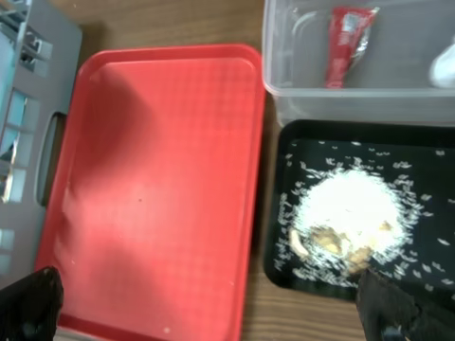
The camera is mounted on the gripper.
alignment offset from the tool axis to the red wrapper @ <347, 43>:
16 centimeters to the right, 6 centimeters up
the red wrapper @ <347, 43> camera range:
37 centimeters
